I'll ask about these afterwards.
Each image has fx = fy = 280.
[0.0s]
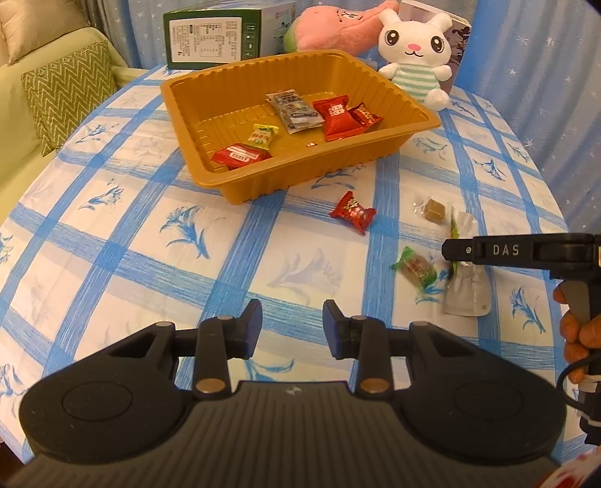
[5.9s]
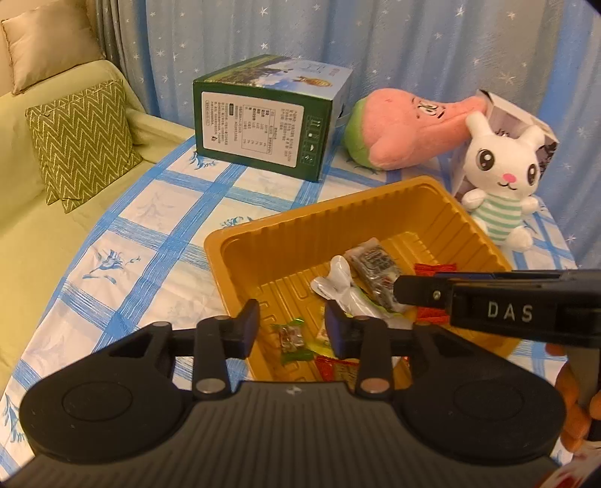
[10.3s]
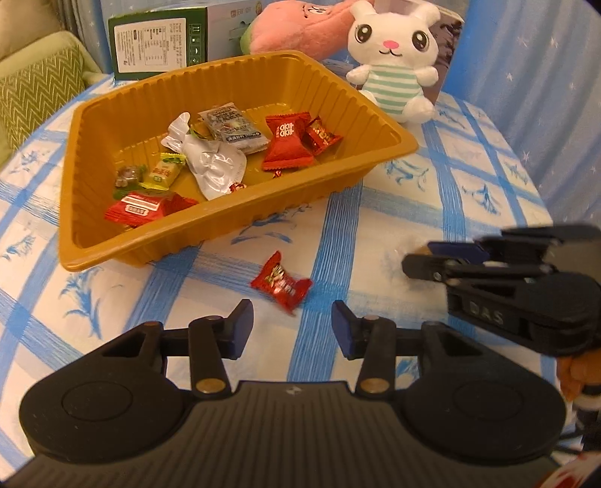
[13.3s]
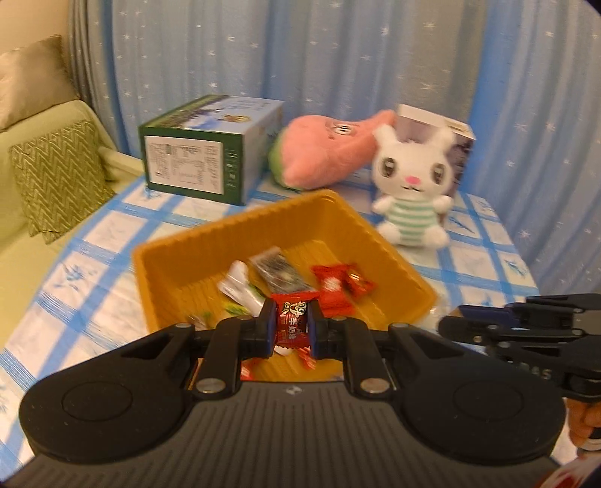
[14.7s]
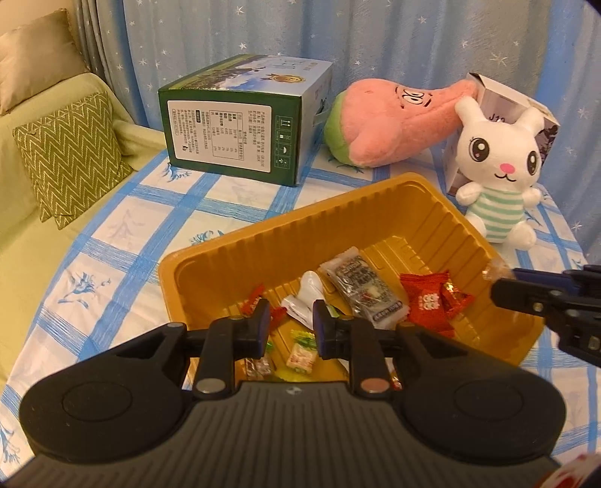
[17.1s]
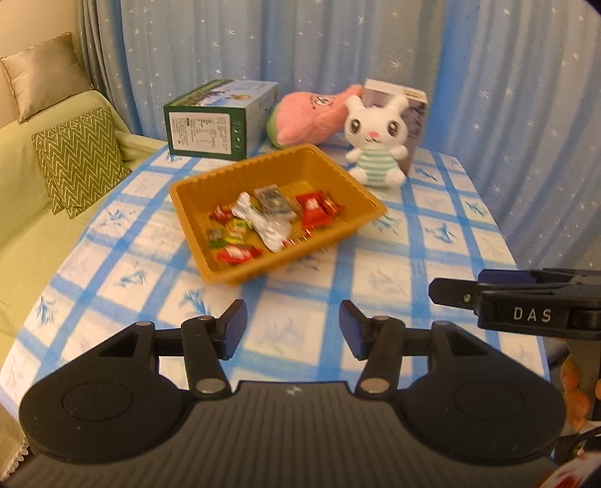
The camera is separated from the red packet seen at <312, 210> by 442 millimetres.
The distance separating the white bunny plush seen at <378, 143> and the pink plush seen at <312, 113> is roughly 176 millimetres.
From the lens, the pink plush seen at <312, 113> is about 576 millimetres away.
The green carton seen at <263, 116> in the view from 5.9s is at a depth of 351 millimetres.
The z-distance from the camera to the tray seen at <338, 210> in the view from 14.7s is 249 millimetres.
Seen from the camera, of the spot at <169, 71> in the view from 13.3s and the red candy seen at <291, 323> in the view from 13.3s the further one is the spot at <169, 71> in the view from 13.3s.
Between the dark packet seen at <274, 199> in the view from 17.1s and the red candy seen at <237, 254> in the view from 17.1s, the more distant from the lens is the dark packet.
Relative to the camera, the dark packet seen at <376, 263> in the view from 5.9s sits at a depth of 275 millimetres.
